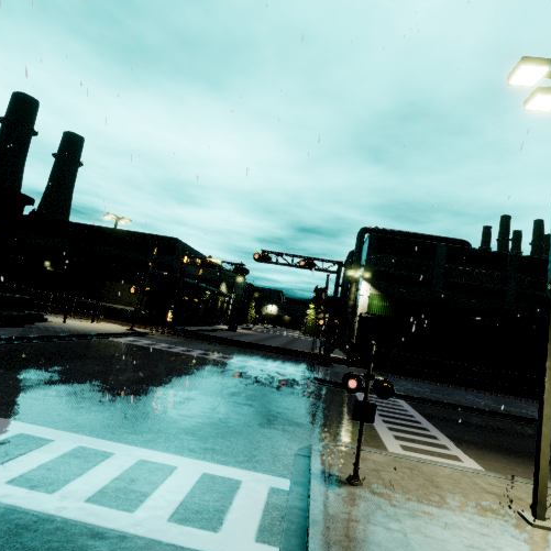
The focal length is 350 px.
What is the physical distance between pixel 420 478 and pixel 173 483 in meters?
5.61

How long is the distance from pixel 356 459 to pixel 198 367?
13.9 meters

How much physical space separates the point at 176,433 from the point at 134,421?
1.32 metres

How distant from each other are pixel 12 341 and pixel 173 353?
8603 millimetres

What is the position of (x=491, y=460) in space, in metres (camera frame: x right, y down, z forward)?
(7.15, 6.16, 11.38)

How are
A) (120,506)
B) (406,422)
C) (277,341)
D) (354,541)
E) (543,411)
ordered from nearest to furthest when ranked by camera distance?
(354,541) < (120,506) < (543,411) < (406,422) < (277,341)

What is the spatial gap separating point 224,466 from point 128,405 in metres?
4.77

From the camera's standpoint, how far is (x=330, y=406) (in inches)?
611

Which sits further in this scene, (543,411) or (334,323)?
(334,323)

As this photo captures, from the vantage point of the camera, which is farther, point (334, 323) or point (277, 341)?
point (277, 341)

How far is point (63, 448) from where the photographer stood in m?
7.57

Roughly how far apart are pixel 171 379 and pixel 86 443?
7.76m

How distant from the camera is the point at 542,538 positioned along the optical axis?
20.6ft

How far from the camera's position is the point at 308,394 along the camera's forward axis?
57.1 feet

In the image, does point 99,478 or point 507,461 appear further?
point 507,461

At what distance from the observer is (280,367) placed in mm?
25326

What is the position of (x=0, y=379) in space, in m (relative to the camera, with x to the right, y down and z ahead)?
(-8.79, 3.40, 11.67)

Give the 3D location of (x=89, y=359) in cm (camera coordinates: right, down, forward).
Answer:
(-890, 409, 1734)

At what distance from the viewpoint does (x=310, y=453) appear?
9.01 meters

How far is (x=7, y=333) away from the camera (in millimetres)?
19109

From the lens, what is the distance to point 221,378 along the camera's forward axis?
17.7 m

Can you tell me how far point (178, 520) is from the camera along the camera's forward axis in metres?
5.67

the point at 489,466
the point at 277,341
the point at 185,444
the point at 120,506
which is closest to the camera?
the point at 120,506
